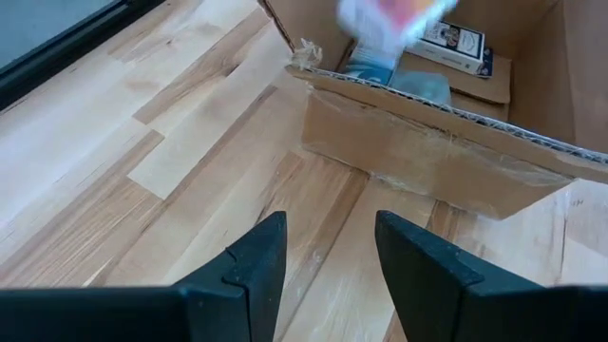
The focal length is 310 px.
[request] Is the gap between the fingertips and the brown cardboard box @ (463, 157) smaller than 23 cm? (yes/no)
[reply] yes
